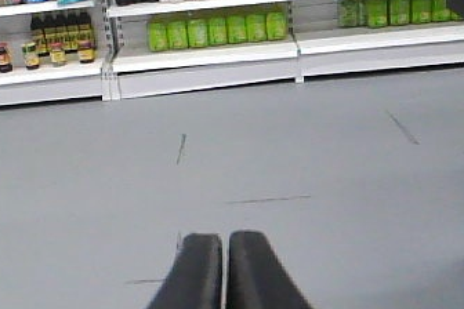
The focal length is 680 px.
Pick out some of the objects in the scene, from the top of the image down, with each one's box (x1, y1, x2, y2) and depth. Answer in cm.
1. small jar: [22, 41, 40, 70], 325.4 cm
2. small jar: [50, 41, 66, 68], 328.6 cm

